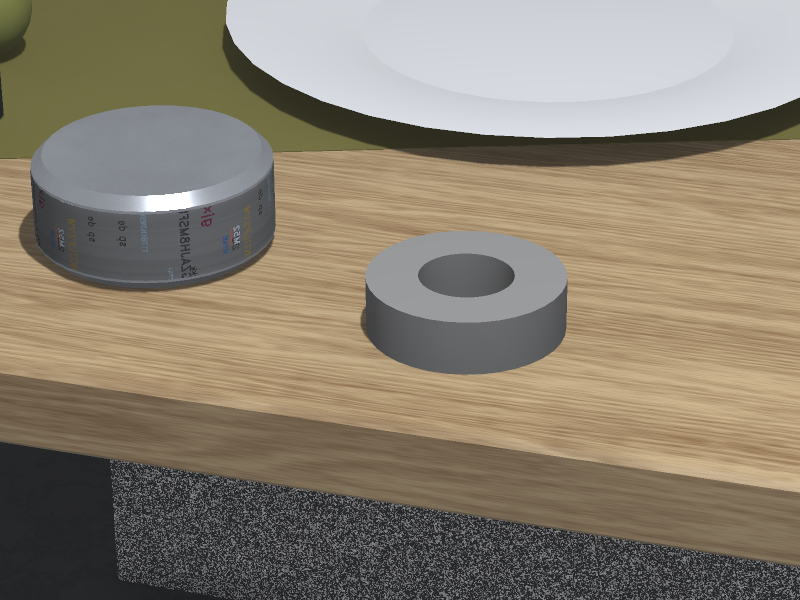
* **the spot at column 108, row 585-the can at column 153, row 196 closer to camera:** the can at column 153, row 196
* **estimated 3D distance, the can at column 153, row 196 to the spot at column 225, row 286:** 4.2 cm
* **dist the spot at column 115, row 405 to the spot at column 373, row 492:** 8.9 cm
